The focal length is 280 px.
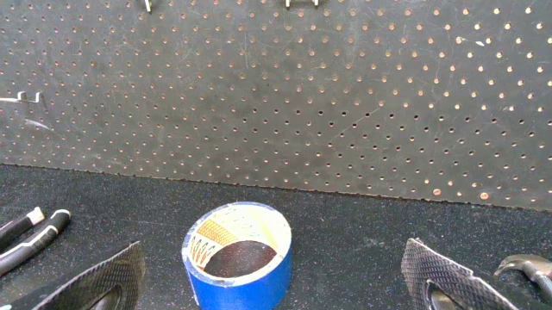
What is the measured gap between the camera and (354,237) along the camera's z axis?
0.968ft

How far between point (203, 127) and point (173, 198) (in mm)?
99

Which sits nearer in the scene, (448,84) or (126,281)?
(126,281)

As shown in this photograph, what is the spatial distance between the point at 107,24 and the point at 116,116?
0.374ft

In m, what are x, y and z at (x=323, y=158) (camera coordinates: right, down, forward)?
(0.060, 0.000, 0.349)

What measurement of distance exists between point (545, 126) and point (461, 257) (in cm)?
16.3

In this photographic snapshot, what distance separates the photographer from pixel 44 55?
0.361 meters

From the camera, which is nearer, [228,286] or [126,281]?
[126,281]

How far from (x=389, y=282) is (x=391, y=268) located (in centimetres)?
1.7

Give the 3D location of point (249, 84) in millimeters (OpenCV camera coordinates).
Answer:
(-29, -85, 329)

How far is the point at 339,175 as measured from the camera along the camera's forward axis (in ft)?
1.164

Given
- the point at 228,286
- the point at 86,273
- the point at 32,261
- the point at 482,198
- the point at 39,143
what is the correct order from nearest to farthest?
1. the point at 86,273
2. the point at 228,286
3. the point at 32,261
4. the point at 482,198
5. the point at 39,143

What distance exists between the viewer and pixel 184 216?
1.094ft

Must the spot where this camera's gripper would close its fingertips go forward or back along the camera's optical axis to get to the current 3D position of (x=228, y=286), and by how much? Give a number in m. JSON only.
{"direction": "forward", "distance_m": 0.096}

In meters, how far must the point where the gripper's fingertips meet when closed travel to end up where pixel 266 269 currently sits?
0.119

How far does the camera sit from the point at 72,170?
1.407 ft

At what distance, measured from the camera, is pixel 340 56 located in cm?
29.9

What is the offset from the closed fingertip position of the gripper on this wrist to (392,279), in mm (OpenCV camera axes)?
(104, 78, 150)

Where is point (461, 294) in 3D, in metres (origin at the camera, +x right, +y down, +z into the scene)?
(0.047, 0.034, 0.070)

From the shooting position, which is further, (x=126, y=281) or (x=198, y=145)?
(x=198, y=145)

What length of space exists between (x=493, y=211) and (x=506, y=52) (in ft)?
0.571

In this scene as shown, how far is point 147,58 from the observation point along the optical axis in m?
0.338

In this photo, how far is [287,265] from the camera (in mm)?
229

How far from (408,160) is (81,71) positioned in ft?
1.387

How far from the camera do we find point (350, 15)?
0.926 ft

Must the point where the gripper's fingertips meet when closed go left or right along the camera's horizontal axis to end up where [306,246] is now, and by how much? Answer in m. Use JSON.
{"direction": "right", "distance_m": 0.032}

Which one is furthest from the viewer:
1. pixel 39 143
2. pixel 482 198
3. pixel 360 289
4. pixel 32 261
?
pixel 39 143
